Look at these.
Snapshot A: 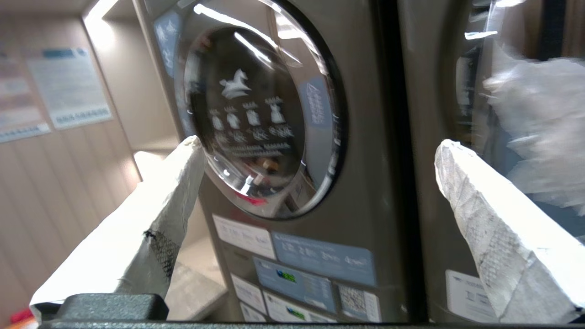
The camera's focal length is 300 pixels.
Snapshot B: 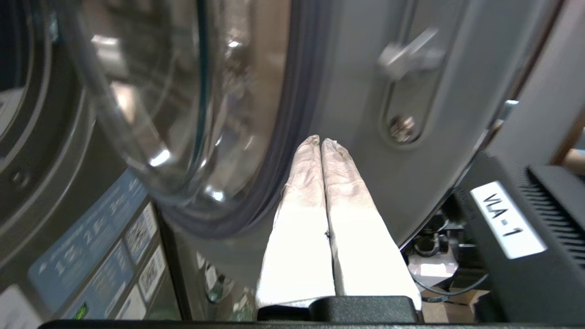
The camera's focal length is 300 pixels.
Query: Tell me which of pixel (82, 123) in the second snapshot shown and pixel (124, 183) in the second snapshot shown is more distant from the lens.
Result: Pixel (124, 183) in the second snapshot shown
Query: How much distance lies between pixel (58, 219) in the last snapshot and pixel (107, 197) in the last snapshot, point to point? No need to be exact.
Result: About 12 centimeters
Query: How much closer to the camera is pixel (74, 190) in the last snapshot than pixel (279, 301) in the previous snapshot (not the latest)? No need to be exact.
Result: 45 centimeters
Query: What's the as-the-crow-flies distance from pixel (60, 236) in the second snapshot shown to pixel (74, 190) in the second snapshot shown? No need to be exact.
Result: About 8 centimeters
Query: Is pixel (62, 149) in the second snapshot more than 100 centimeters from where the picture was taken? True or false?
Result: False
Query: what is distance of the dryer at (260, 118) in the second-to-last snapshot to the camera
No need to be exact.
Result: About 77 centimeters
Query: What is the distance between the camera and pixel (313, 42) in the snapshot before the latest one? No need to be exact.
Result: About 58 centimeters
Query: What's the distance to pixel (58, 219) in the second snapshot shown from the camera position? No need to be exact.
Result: About 46 centimeters
